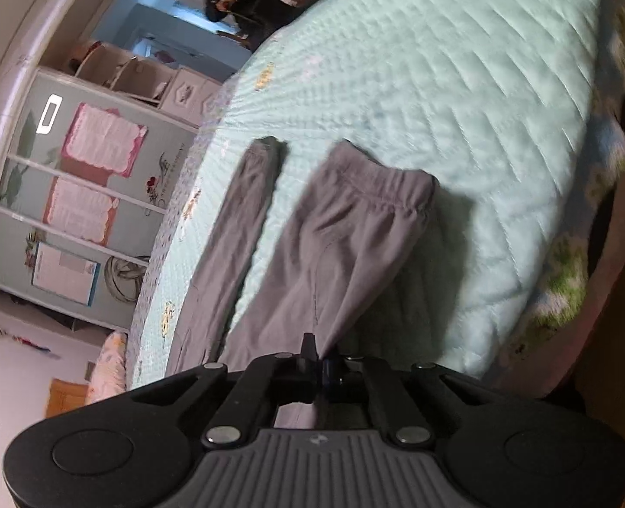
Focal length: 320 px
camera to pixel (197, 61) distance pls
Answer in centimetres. 282.0cm
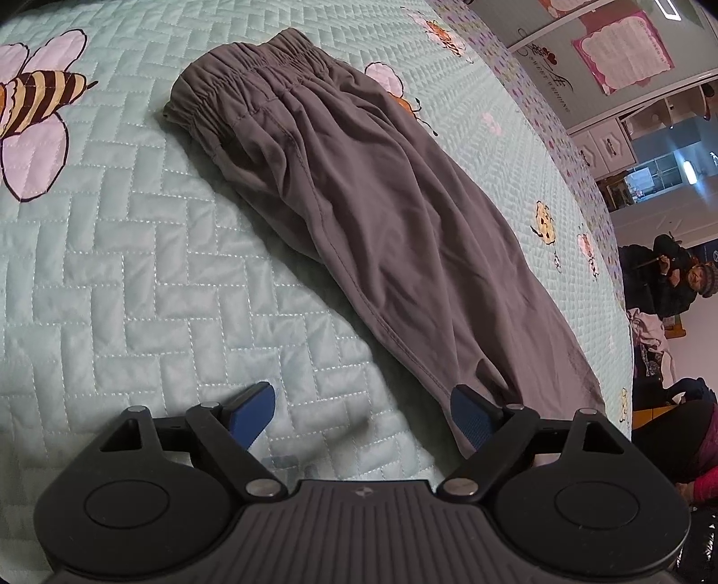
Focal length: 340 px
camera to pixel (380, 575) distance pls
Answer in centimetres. 3.9cm
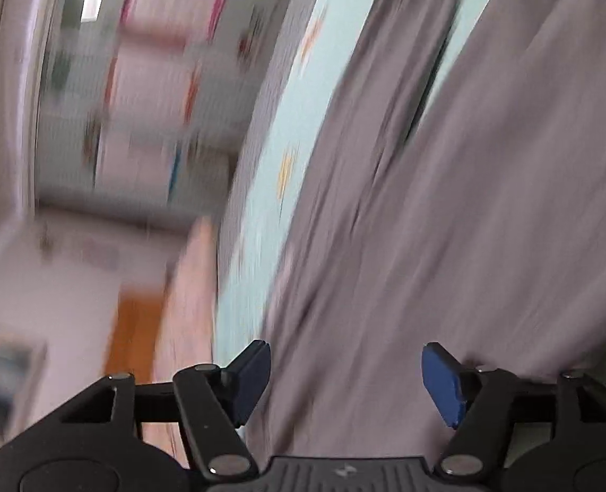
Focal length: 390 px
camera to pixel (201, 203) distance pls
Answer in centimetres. 282.9cm
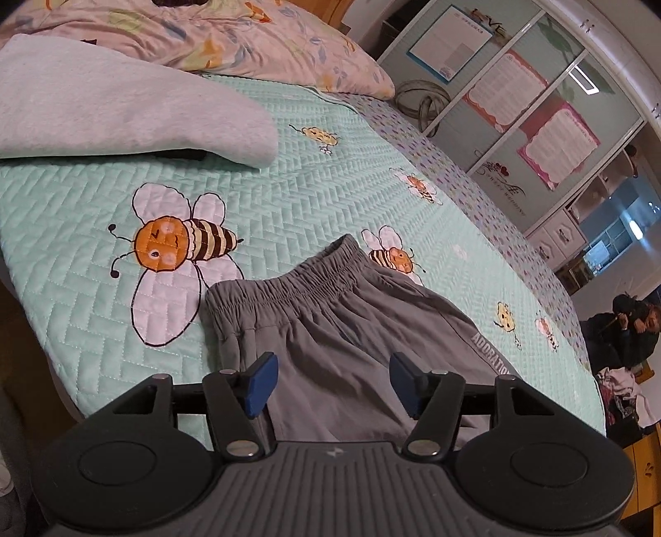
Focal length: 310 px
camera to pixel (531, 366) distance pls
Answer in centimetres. 56.7cm
